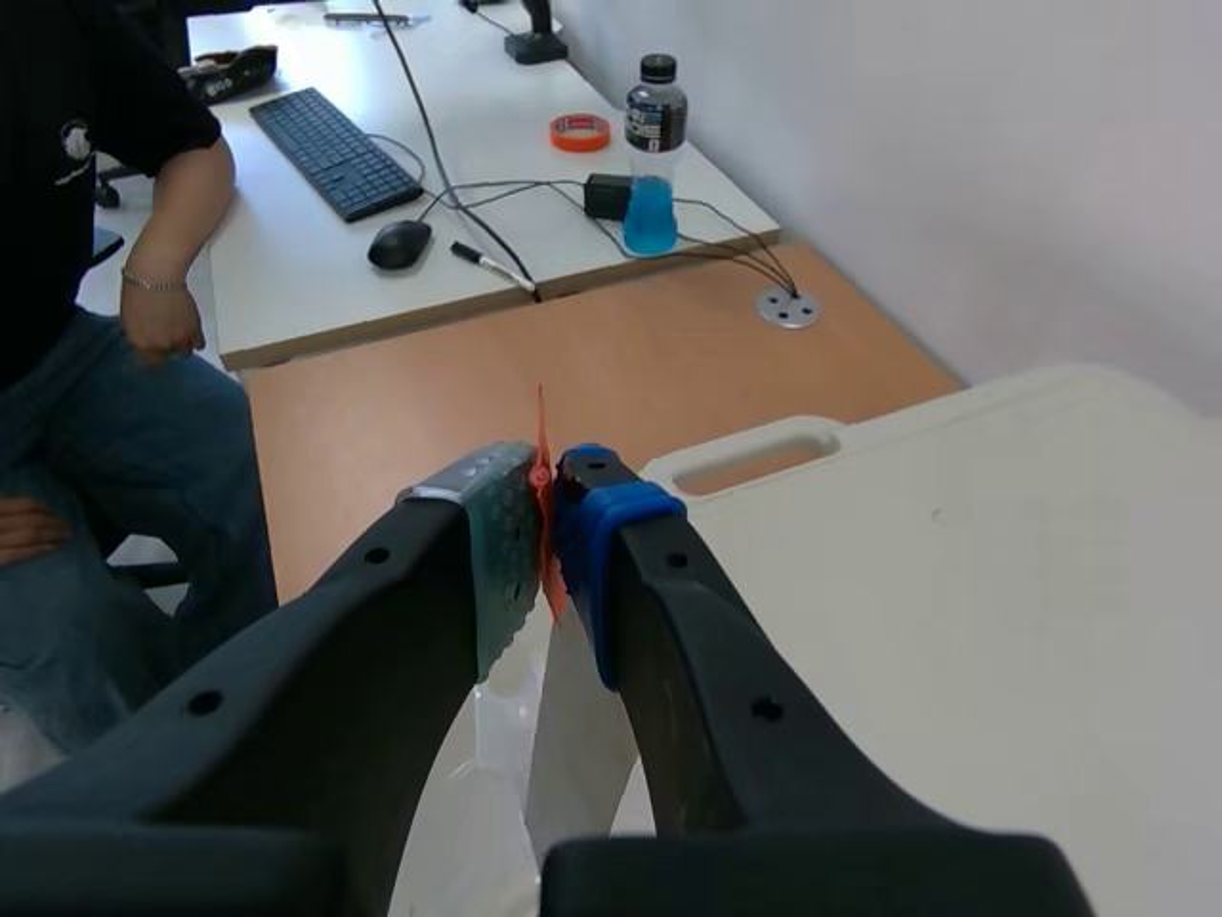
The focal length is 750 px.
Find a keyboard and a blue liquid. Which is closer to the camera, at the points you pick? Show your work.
Keyboard: at (358, 180), depth ~ 99.5 cm
Blue liquid: at (652, 228), depth ~ 90.4 cm
Depths: 90.4 < 99.5
Closer to the camera: blue liquid
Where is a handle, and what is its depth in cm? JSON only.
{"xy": [816, 434], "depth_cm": 43.4}
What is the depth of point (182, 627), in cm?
101.2
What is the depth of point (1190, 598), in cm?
35.9
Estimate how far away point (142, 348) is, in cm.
86.4
